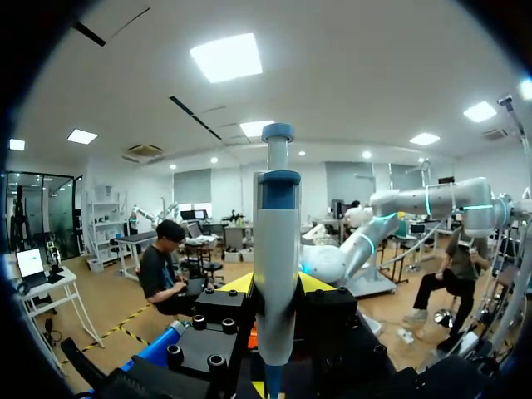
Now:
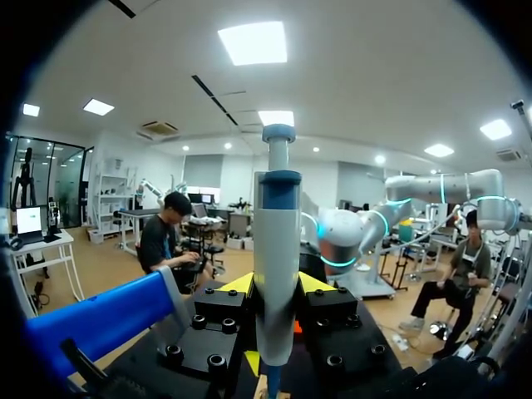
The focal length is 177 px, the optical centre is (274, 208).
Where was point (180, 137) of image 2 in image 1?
[166, 157]
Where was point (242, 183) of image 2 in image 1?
[232, 195]
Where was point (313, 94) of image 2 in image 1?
[293, 101]
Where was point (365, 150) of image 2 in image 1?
[351, 149]
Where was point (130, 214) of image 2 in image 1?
[127, 241]
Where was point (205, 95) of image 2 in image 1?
[185, 114]
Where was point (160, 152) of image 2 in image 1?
[148, 173]
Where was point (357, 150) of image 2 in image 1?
[343, 149]
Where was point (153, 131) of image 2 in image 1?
[138, 154]
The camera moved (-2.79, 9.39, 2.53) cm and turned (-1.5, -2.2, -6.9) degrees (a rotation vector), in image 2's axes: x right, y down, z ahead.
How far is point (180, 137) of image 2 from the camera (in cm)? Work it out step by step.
Match in image 1: (166, 157)
Lens distortion: too large to triangulate
Depth ≈ 377.5 cm
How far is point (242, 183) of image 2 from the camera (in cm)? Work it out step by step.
Match in image 1: (232, 195)
Lens distortion: small
Without the rotation = (232, 195) rotated by (1.5, 2.2, 6.9) degrees = (241, 186)
Shift in y = 186 - 183 = 3 px, too small to triangulate
Depth ≈ 542.8 cm
